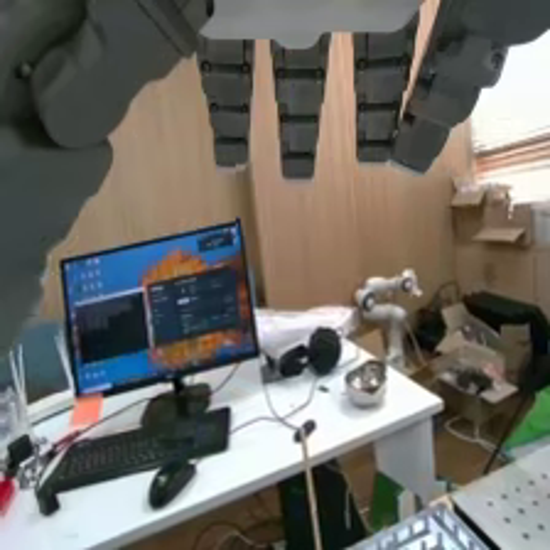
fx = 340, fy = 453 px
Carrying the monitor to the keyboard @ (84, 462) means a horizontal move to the left in the frame.
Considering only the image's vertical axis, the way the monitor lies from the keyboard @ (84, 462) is up.
